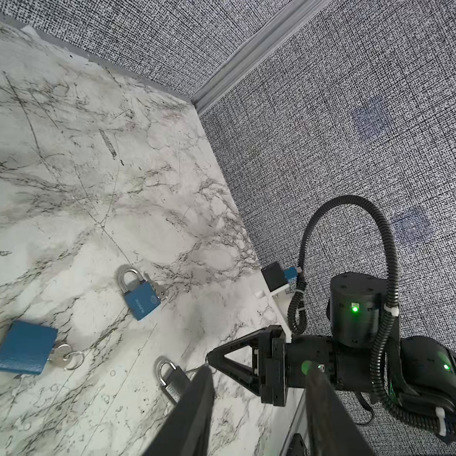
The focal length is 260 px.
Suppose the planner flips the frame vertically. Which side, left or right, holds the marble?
left
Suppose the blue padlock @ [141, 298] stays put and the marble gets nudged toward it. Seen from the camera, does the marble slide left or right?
right
